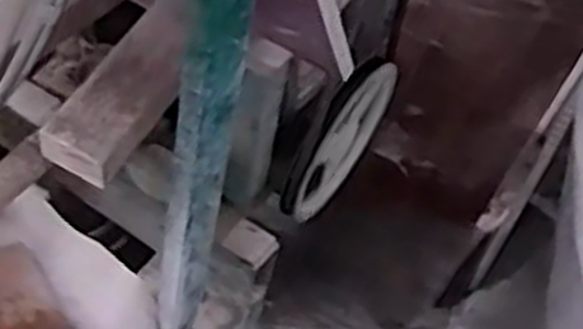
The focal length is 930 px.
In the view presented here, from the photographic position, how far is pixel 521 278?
1.572 meters

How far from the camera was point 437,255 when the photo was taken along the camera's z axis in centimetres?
163.4

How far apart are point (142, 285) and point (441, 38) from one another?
22.48 inches

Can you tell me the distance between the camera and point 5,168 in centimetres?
89.9

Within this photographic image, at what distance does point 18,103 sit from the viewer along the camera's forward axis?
3.695 feet

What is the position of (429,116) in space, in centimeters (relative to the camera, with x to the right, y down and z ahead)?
(21.1, -7.4, 148.2)

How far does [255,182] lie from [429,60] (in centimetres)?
44.3

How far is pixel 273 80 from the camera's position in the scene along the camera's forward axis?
92.9cm

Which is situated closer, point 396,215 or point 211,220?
point 211,220

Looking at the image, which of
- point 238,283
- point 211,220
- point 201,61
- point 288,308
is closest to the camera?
point 201,61

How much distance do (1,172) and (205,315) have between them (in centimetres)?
32.7

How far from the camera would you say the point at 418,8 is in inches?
51.06

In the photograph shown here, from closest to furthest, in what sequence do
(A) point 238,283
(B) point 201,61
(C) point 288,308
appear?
(B) point 201,61
(A) point 238,283
(C) point 288,308

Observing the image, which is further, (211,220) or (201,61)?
(211,220)

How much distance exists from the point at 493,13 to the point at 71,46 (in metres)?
0.598

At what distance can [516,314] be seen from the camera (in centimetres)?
152.4

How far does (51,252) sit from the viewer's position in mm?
1077

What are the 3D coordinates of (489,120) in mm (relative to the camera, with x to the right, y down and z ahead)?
(301, -67, 1489)

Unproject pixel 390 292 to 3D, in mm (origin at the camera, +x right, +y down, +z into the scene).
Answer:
(167, 220, 1614)

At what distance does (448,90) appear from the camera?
1.450 metres

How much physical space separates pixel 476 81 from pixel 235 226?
0.546 meters

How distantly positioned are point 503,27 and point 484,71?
9.6cm
